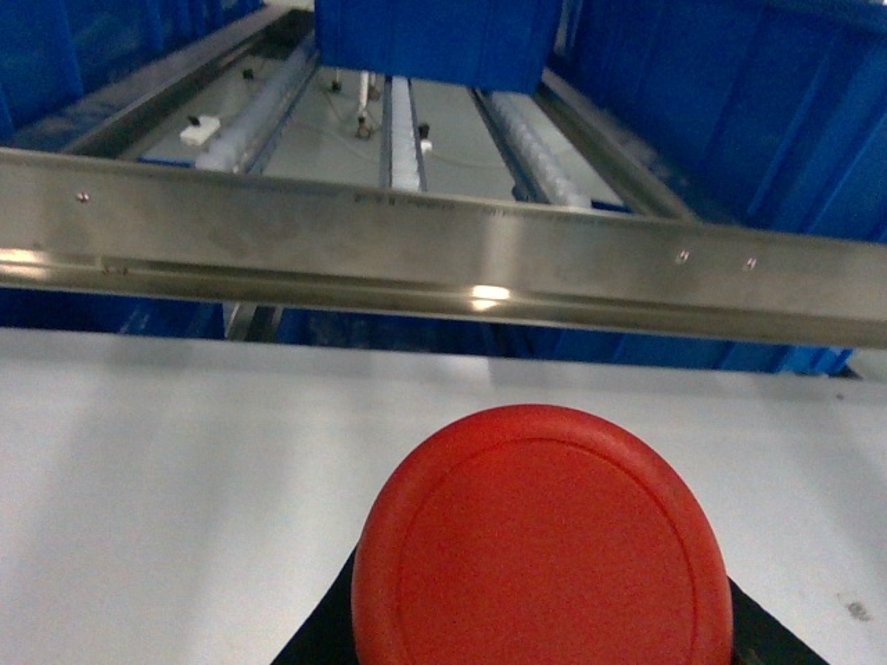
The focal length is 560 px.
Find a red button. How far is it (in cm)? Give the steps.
Pixel: (541, 547)
Opposite edges: (362, 534), (714, 534)
Size in the image = 714 − 362 = 352 px
True size ≈ 4.2 cm
Distance = focal length × true size ÷ size in the image = 560 × 4.2 ÷ 352 = 6.7 cm
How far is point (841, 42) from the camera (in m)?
0.38
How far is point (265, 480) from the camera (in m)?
0.40
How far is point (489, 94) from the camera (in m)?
0.82
